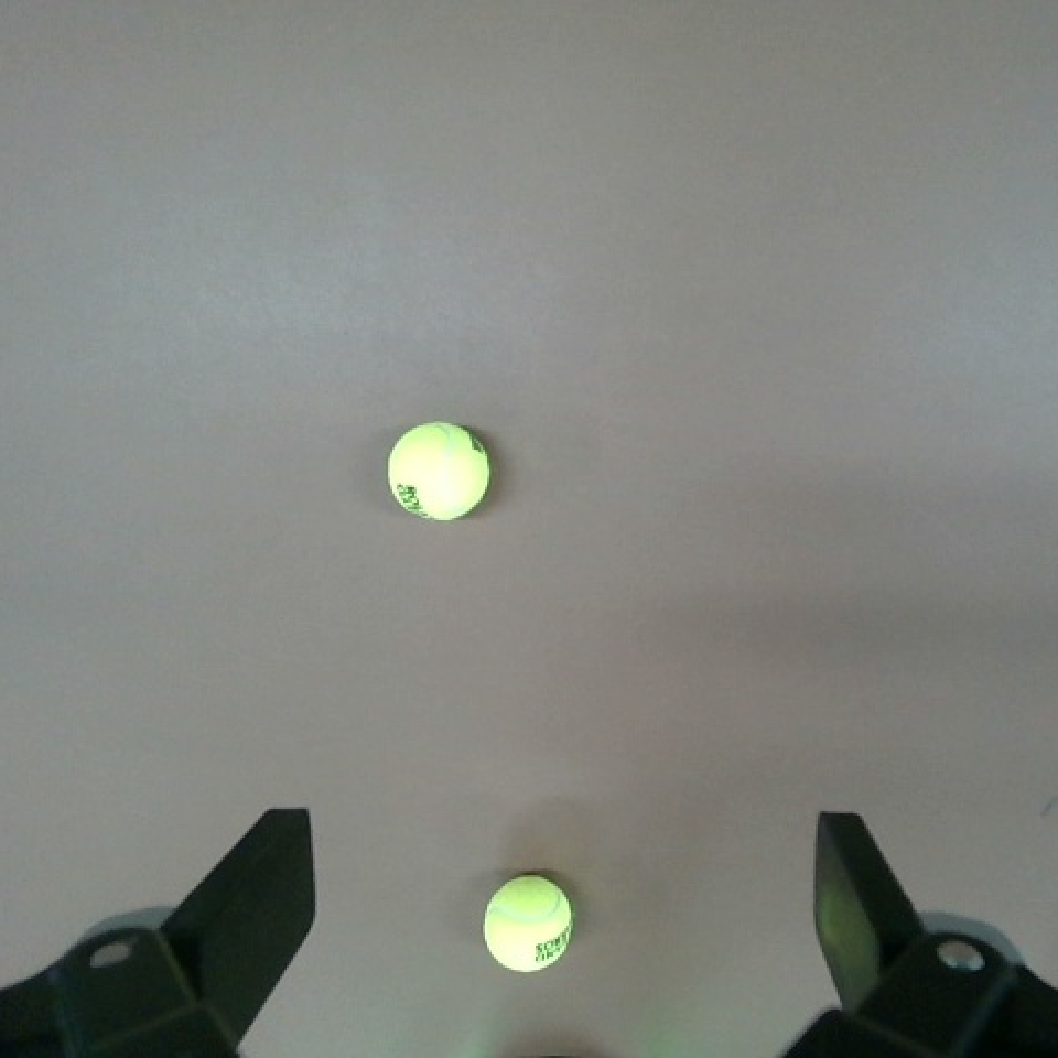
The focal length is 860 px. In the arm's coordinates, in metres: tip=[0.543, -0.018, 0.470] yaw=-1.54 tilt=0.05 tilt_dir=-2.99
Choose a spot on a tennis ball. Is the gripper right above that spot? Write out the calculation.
Tennis ball: pixel (437, 461)
Going straight down, the gripper lands at: (599, 531)
Offset right in the image ≈ -0.105 m
Offset up in the image ≈ 0.056 m
Image right, in the arm's axes = (cos(yaw), sin(yaw)) = (cos(-1.54), sin(-1.54)) = (0.031, -1.000)
Image up, in the arm's axes = (-sin(yaw), cos(yaw)) = (1.000, 0.031)
Move = offset right · image right + offset up · image up = -0.105 · (0.031, -1.000) + 0.056 · (1.000, 0.031) = (0.053, 0.107) m
Goal = tip + move = (0.543, -0.018) + (0.053, 0.107) = (0.596, 0.089) m
Length of the move = √(0.053² + 0.107²) = 0.119 m
Lined up (within 0.02 m)? 0.119 ≥ 0.02, so no
